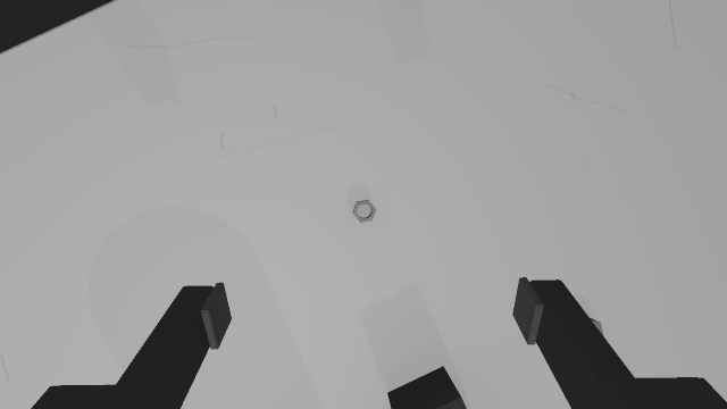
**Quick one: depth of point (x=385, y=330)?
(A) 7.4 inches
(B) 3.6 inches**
A

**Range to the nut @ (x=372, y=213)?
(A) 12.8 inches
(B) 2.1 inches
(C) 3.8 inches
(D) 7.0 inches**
D

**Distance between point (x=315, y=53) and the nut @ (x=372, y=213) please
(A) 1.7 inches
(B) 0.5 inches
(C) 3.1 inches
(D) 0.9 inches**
C

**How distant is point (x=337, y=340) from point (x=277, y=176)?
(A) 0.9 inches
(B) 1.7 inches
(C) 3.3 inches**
C

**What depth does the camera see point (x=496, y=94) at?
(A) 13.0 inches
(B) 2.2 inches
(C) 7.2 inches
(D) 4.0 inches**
C

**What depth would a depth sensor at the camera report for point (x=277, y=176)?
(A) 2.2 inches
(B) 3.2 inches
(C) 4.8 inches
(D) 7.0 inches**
D

